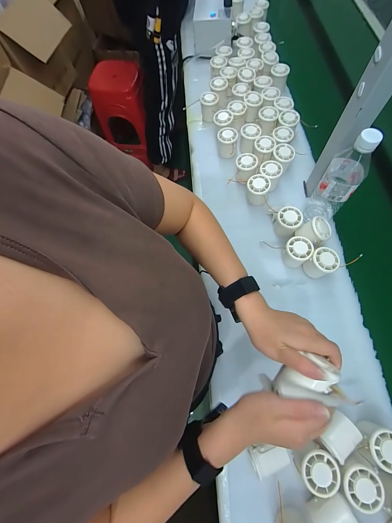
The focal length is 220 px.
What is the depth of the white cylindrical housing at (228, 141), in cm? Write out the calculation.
Opposite edges: (227, 127), (227, 159)
True span ≈ 8.9 cm
Apparent span = 159 − 127 = 32 px
Distance from the camera = focal length × true span / apparent span = 220 × 8.9 / 32 = 61.2 cm
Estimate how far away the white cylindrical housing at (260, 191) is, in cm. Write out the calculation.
Opposite edges: (258, 173), (258, 206)
True span ≈ 8.1 cm
Apparent span = 206 − 173 = 33 px
Distance from the camera = focal length × true span / apparent span = 220 × 8.1 / 33 = 54.0 cm
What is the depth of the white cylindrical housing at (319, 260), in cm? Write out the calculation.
Opposite edges: (302, 265), (340, 265)
True span ≈ 8.2 cm
Apparent span = 340 − 302 = 38 px
Distance from the camera = focal length × true span / apparent span = 220 × 8.2 / 38 = 47.5 cm
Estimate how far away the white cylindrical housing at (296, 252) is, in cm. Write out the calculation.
Opposite edges: (282, 252), (313, 252)
True span ≈ 6.8 cm
Apparent span = 313 − 282 = 31 px
Distance from the camera = focal length × true span / apparent span = 220 × 6.8 / 31 = 48.3 cm
